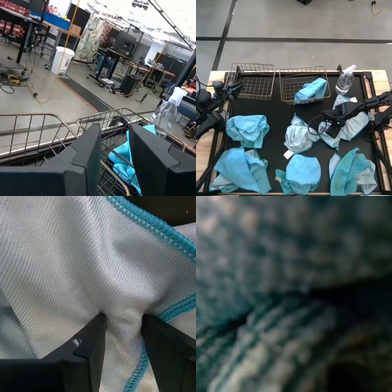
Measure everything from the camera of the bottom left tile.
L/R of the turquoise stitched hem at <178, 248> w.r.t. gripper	right
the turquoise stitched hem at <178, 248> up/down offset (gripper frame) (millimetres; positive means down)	-45
